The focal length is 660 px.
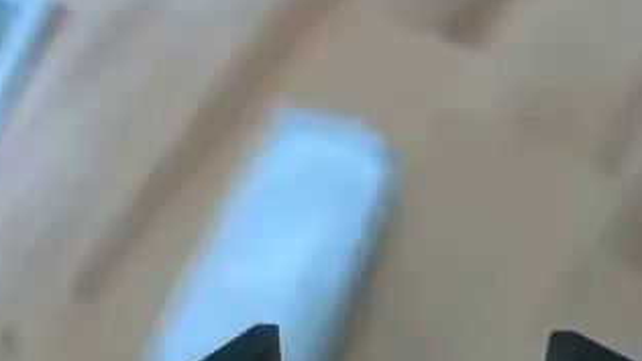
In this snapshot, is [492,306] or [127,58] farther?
[127,58]

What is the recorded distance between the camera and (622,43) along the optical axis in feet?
0.59

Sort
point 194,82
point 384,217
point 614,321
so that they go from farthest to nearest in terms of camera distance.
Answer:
point 194,82 → point 384,217 → point 614,321

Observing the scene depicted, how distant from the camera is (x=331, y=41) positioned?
0.621ft

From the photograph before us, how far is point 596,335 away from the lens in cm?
13.4

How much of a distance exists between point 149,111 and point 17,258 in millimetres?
50

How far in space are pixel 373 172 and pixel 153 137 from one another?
2.27 inches

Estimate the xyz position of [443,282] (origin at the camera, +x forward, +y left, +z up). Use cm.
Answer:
(14.5, -2.7, -2.3)

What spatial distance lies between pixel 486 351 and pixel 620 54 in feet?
0.31

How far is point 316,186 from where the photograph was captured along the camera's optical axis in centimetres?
16.2

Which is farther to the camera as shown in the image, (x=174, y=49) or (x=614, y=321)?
(x=174, y=49)

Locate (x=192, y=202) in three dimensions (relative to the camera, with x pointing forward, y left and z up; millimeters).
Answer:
(162, 31, -6)

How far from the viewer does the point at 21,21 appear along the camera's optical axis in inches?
7.95

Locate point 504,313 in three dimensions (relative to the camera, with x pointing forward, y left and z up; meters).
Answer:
(0.139, -0.040, -0.029)

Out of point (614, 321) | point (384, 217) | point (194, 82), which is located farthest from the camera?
point (194, 82)

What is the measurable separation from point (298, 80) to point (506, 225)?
69mm

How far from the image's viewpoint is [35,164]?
0.568 feet

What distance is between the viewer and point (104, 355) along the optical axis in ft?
0.46

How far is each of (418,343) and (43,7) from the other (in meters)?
0.15

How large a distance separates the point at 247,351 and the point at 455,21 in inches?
5.08

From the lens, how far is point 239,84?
0.18m

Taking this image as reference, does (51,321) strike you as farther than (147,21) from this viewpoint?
No

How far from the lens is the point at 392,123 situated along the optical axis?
171 mm
